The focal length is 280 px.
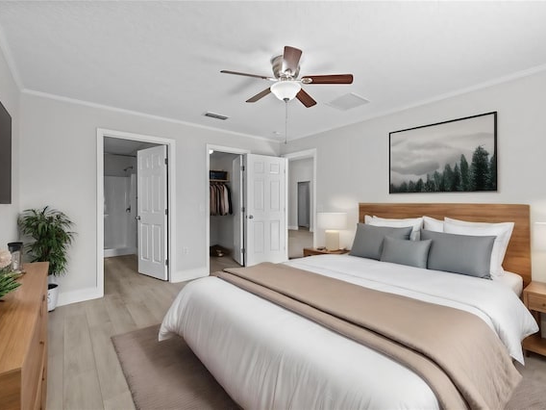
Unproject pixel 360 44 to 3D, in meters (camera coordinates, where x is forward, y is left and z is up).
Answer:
(2.20, -0.69, 1.26)

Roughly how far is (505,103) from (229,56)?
8.87ft

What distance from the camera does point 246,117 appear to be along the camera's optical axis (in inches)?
165

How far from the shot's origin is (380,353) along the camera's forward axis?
1.23 metres

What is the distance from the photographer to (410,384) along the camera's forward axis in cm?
105

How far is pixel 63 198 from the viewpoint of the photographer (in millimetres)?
3565

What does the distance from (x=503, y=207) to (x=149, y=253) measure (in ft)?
15.9

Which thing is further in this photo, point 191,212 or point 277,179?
point 277,179

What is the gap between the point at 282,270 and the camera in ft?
8.38

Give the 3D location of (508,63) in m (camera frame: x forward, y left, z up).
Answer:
(2.43, -2.10, 1.26)

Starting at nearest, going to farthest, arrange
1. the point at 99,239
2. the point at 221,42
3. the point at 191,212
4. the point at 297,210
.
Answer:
the point at 221,42
the point at 99,239
the point at 191,212
the point at 297,210

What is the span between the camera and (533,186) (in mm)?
2543

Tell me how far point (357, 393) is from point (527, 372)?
76.7 inches

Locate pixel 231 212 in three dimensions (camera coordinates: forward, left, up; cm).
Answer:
(655, 95, -16)

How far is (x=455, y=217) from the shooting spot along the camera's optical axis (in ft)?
9.95

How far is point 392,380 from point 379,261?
2022 mm

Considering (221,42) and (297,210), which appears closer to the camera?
(221,42)

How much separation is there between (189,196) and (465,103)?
12.9 feet

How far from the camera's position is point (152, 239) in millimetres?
4730

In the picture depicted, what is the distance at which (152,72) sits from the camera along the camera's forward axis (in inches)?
109

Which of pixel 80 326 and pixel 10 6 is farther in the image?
pixel 80 326

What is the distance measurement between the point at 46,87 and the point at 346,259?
3.75 metres

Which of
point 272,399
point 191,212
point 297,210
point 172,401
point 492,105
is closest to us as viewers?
point 272,399
